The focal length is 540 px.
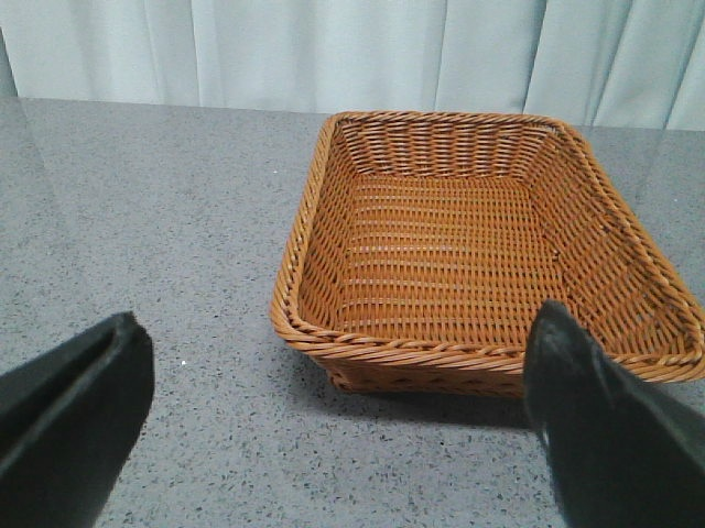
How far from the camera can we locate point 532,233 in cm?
47.2

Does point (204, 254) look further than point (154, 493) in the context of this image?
Yes

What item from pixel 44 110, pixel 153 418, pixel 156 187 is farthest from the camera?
pixel 44 110

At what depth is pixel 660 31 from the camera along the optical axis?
653mm

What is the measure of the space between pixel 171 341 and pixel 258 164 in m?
0.278

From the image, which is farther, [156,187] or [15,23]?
[15,23]

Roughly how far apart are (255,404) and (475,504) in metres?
0.136

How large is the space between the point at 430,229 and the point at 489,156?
0.421ft

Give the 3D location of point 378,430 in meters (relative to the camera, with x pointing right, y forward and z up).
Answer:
(0.014, 0.313, -0.110)

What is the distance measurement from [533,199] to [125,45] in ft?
1.766

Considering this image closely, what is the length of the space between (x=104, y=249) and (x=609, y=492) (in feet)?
1.484

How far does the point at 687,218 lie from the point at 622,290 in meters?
0.229

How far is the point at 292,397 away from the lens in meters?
0.330

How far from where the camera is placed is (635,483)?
0.074 m

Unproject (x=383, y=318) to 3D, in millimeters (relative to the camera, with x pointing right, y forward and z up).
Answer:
(21, 378, -55)

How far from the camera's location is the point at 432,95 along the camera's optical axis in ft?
2.321

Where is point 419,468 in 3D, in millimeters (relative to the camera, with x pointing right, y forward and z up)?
(36, 294, -124)

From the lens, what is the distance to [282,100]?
72.8cm

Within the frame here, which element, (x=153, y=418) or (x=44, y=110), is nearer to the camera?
(x=153, y=418)

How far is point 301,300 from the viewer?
13.04 inches

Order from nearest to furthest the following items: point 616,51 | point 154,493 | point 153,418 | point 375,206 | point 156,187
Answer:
point 154,493, point 153,418, point 375,206, point 156,187, point 616,51

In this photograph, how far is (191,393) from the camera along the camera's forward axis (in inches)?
13.07

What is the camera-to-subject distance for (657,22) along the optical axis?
0.646 metres
